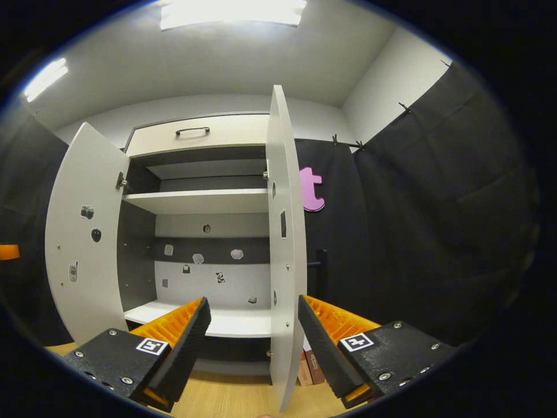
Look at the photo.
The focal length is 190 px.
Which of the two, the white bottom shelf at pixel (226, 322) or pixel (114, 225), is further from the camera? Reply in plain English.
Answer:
Of the white bottom shelf at pixel (226, 322) and pixel (114, 225), the one sitting further away is the white bottom shelf at pixel (226, 322).
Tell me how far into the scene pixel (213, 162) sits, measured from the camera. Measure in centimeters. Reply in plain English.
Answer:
Along the camera's viewing axis, pixel (213, 162) is 66.5 cm out.
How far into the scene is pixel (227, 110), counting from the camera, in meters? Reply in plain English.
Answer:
In camera coordinates, pixel (227, 110) has a depth of 1.894 m.
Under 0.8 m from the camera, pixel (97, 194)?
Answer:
Yes.
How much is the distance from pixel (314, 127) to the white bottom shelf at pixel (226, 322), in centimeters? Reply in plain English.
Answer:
The Euclidean distance from pixel (314, 127) to the white bottom shelf at pixel (226, 322) measures 234.2 cm.
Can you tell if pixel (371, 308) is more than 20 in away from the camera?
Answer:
Yes.
